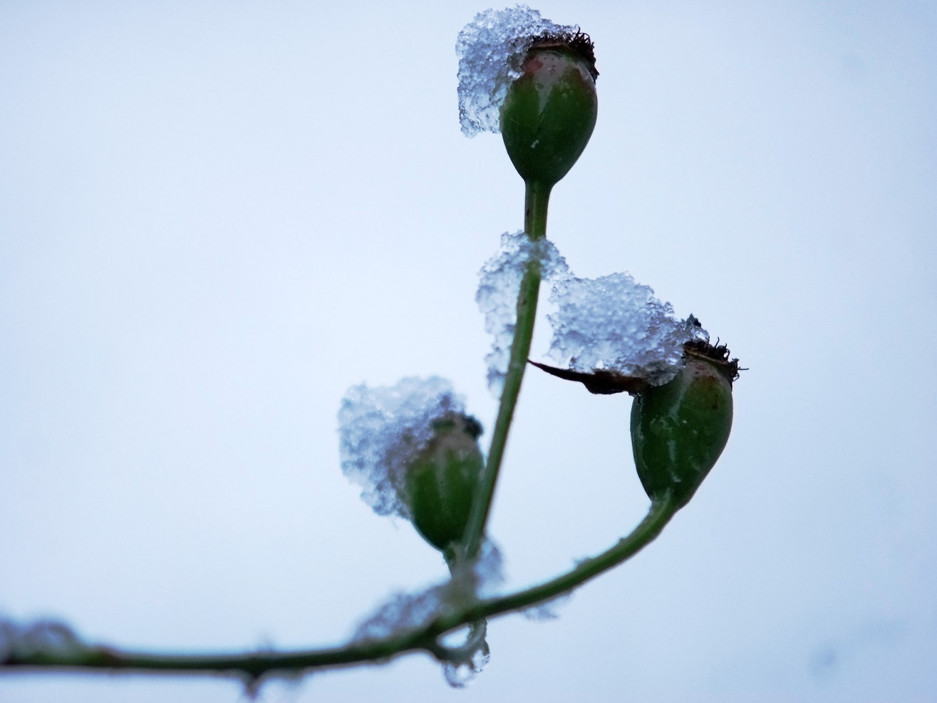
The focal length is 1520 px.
Operator: How long would the plant stem at 513,371 be if I held it up to a ruler? Report lengths in mm.
Robot: about 32 millimeters
Operator: How long would the green unripe fruit at 683,424 be if I held it up to a ruler? Report lengths in mm.
Robot: about 15 millimeters
Operator: Planning a pinch grasp on the green unripe fruit at 683,424: how wide is it? Report lengths in mm.
Robot: about 9 millimeters
